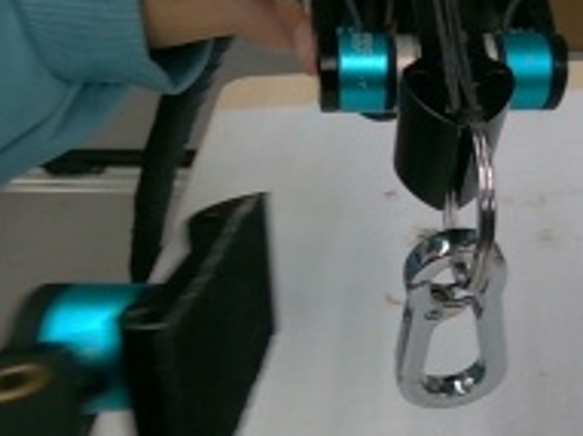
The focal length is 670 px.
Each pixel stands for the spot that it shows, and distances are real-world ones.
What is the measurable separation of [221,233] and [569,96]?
0.50 meters

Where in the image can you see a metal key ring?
(471, 184)

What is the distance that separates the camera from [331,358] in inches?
14.06

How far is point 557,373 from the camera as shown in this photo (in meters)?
0.32

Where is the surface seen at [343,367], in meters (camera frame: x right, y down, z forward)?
(0.028, 0.079, 0.351)

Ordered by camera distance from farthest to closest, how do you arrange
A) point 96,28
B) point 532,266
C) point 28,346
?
point 532,266 > point 96,28 > point 28,346

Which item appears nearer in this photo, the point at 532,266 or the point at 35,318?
the point at 35,318

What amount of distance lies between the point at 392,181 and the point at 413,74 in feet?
1.16

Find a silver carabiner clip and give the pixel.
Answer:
(447, 321)

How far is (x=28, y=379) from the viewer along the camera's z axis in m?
0.07

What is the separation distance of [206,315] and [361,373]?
27.5 centimetres

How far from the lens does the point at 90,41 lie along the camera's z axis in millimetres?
248

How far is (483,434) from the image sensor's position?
1.001 ft

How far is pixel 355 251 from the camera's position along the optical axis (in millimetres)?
418

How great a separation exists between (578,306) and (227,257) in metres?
0.31

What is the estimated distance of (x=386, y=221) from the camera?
0.44m

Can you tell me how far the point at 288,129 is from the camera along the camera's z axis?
541 millimetres

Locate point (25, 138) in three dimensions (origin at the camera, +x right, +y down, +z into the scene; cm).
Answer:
(-10.2, -3.1, 28.3)

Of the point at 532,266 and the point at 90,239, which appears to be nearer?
the point at 532,266
